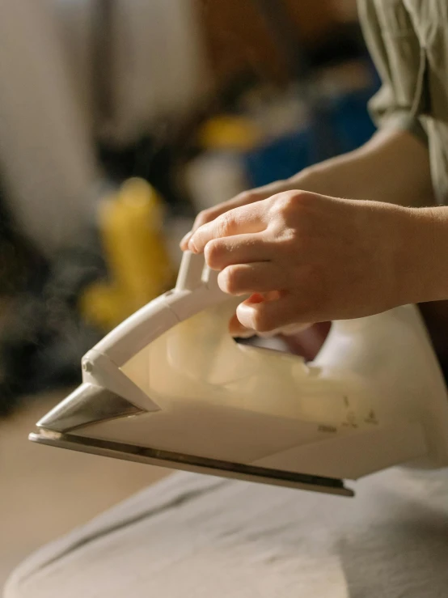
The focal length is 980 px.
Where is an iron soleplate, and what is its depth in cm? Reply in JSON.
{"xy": [192, 464], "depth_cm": 63.2}
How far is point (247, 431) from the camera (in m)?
0.642
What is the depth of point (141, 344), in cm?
61.8
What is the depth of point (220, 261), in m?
0.559
